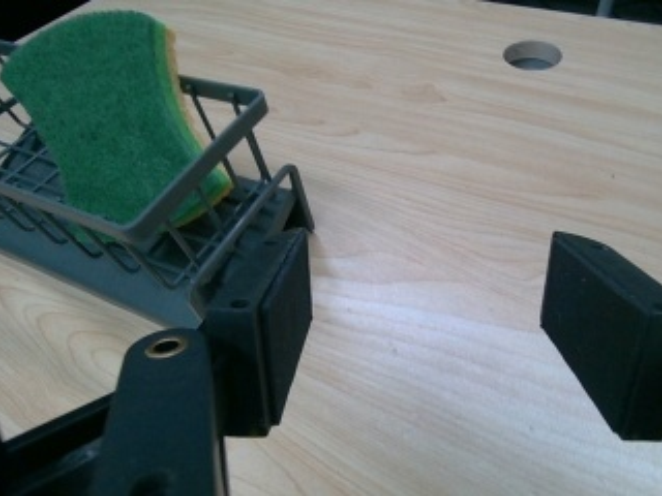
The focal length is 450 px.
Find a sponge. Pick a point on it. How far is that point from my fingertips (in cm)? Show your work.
Where the fingertips would meet: at (425, 274), depth: about 11.2 cm
Sponge: at (89, 75), depth: about 20.0 cm
Ahead = object depth - fingertip depth = 20.0 - 11.2 = 8.8 cm
Right of the fingertips: about -14.3 cm
Down from the fingertips: about -8.4 cm
Distance = sqrt(ahead^2 + right^2 + down^2) = sqrt(8.8^2 + (-14.3)^2 + (-8.4)^2) = 18.8 cm
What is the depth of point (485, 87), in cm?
37.0
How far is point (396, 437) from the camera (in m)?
0.21
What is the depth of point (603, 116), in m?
0.34
